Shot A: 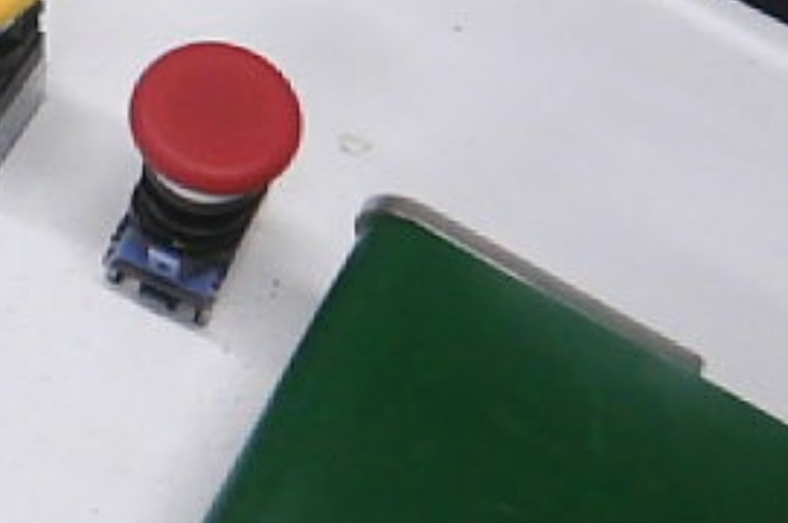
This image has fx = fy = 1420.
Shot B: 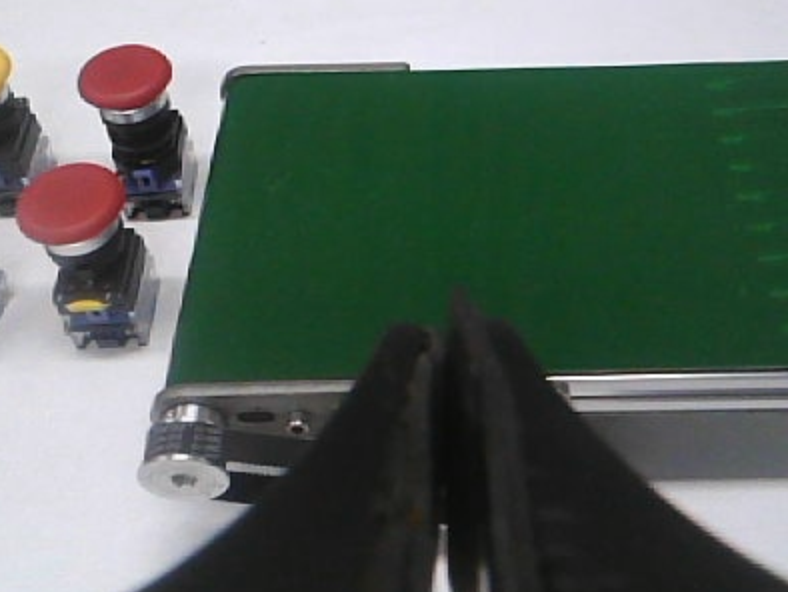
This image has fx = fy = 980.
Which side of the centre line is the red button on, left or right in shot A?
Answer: Left.
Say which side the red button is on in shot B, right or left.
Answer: Left.
